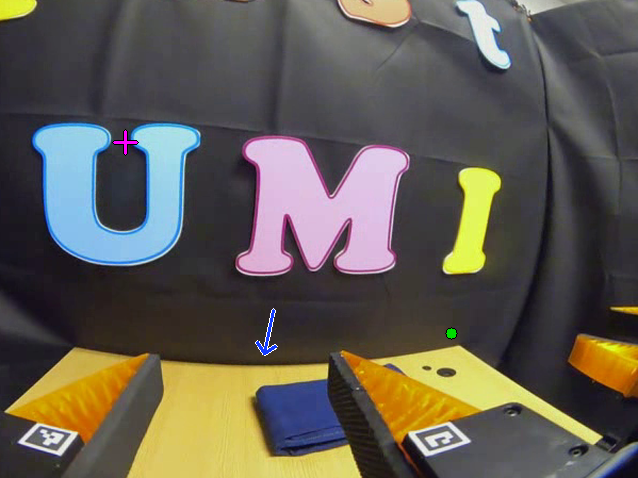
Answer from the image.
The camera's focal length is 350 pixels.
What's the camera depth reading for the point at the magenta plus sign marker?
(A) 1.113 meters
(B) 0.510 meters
B
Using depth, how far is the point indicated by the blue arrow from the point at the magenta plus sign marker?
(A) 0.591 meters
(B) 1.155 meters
A
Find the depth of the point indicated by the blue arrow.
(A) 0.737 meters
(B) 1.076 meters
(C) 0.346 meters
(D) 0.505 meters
A
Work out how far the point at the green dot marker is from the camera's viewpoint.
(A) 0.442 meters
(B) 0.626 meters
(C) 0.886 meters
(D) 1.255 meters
C
